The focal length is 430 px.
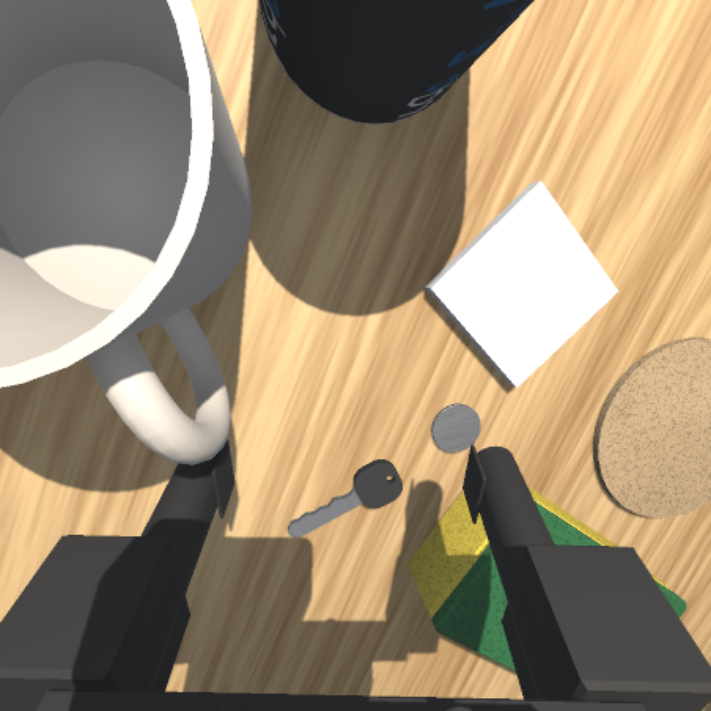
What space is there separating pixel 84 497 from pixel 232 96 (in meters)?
0.16

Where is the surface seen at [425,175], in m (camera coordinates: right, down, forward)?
(0.026, -0.068, 0.164)

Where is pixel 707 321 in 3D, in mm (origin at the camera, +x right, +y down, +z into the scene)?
(161, -15, 199)

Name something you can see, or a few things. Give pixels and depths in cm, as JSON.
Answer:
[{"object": "coin", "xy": [455, 428], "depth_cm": 18.6}, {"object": "tile", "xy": [523, 285], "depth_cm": 17.2}, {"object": "mug", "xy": [68, 170], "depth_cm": 14.0}, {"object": "key", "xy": [364, 491], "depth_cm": 18.3}, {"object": "coaster", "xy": [680, 427], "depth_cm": 20.4}]

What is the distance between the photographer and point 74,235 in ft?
0.47

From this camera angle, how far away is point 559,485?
20.4cm

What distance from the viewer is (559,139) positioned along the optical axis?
0.17m

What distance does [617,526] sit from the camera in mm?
215

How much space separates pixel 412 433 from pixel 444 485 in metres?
0.03

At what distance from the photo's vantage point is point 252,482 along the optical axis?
17.7 cm

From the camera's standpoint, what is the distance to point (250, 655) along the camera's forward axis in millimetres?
194

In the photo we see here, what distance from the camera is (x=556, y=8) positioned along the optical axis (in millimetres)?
160

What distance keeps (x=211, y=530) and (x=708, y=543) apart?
255 mm

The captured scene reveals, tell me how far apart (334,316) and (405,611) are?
146 mm

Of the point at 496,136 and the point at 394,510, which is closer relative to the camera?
the point at 496,136

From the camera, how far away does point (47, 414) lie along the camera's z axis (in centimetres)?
15.8

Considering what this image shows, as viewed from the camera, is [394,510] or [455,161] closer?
[455,161]

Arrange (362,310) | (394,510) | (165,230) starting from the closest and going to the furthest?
(165,230) < (362,310) < (394,510)
